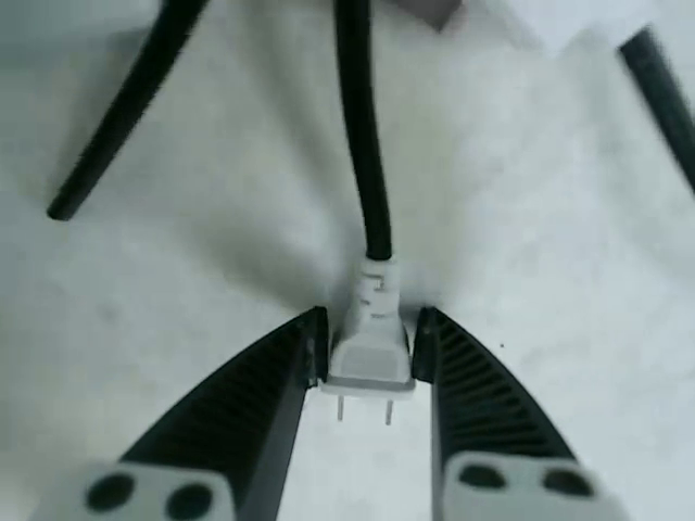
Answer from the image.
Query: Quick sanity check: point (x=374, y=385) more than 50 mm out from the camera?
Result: Yes
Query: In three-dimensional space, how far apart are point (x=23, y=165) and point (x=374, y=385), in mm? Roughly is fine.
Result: 93 mm
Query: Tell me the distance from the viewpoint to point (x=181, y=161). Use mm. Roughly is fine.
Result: 102 mm
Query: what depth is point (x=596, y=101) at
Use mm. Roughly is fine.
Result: 91 mm
